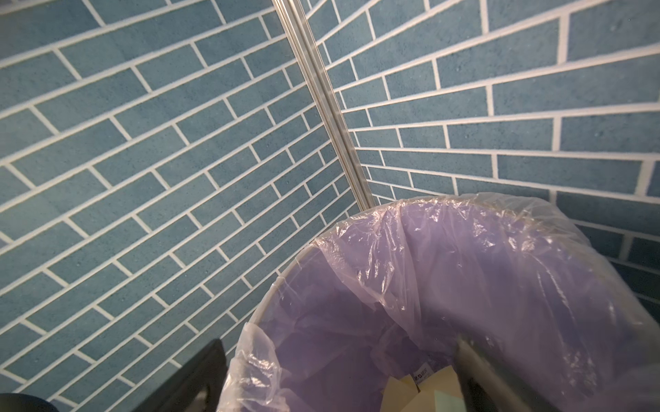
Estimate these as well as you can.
- gripper to the pale yellow sticky note at (443, 381): go left or go right? Tell me briefly.
- Right, that's it.
- How far away from the fingertips is the purple bin at (482, 266)? Tell me briefly.
- 7.7 in, roughly.
- depth of the pale yellow sticky note at (443, 381)
Tell me briefly.
- Roughly 11.7 in.
